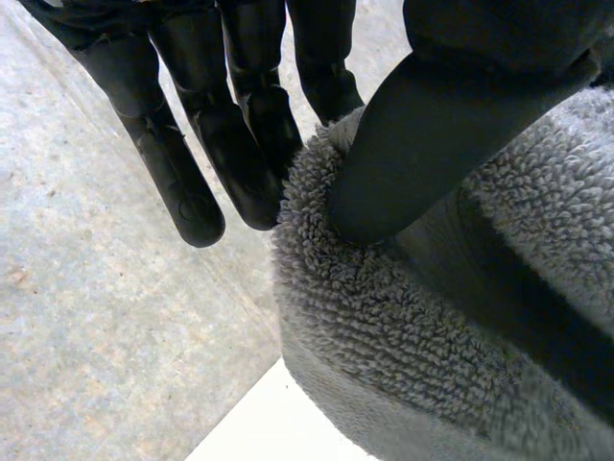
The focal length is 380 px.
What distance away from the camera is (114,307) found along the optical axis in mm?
633

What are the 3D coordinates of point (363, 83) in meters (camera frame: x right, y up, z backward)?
(0.141, 0.384, -0.958)

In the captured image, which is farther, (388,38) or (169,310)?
(388,38)

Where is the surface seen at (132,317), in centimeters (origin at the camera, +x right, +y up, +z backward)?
(-30.1, -14.4, -64.4)

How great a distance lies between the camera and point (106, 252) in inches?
25.09

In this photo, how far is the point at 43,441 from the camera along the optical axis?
22.28 inches

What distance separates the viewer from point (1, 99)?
1.954 feet

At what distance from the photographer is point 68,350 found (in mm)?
595

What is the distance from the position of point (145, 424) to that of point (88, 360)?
143 millimetres

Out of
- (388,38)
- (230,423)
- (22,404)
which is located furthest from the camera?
(388,38)

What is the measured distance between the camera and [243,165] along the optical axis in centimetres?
12.8

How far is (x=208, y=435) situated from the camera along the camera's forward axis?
26.36 inches

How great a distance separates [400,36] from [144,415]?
1.092 metres

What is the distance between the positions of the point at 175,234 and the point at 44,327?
0.809ft

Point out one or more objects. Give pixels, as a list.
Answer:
- towel [432, 307]

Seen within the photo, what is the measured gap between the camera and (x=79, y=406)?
0.592m

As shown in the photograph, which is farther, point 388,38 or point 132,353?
point 388,38

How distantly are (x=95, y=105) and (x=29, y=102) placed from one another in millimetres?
95
